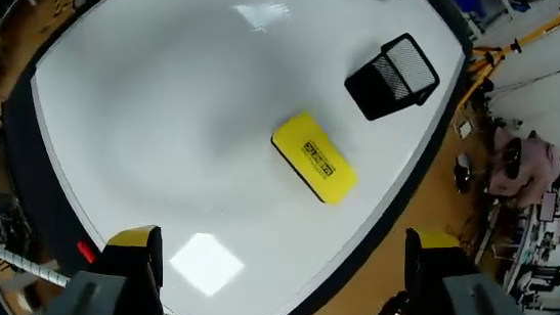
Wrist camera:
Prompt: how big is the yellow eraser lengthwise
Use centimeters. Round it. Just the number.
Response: 11

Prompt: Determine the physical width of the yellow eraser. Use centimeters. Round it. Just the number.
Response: 5

